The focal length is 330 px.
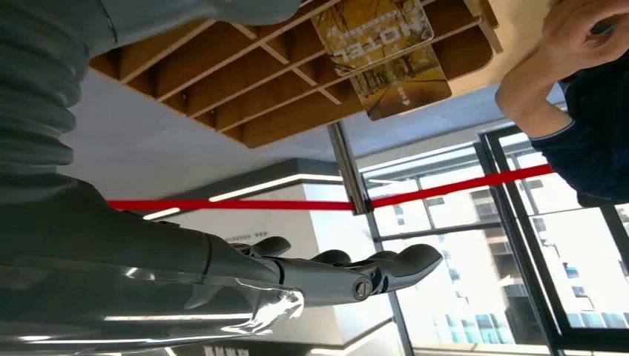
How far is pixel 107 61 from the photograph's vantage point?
0.801 feet
